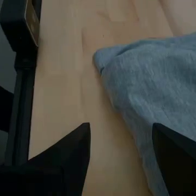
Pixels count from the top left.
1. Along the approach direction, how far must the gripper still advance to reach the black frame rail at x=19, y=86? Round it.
4 in
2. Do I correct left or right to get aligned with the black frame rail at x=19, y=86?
left
